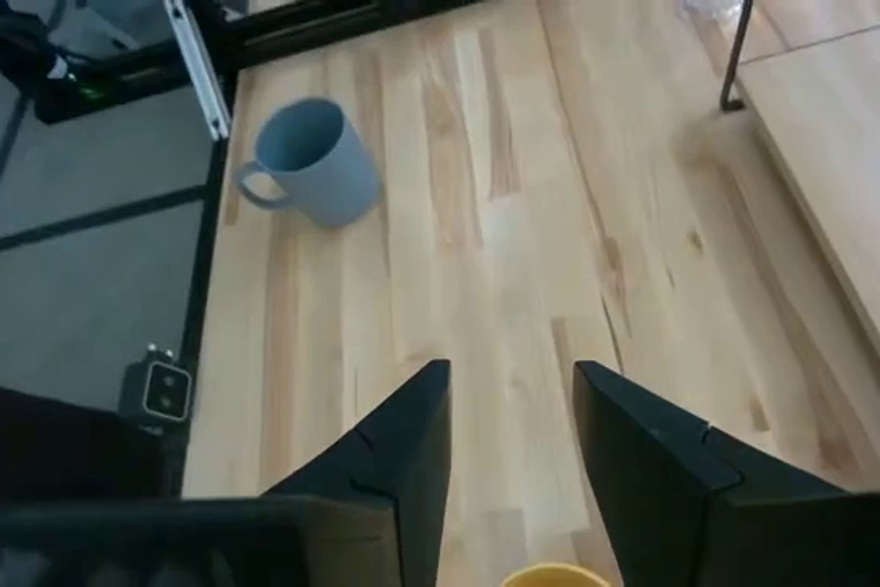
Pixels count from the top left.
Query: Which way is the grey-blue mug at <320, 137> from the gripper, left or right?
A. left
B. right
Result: A. left
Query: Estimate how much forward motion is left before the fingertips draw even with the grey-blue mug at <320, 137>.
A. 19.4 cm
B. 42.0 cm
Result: B. 42.0 cm
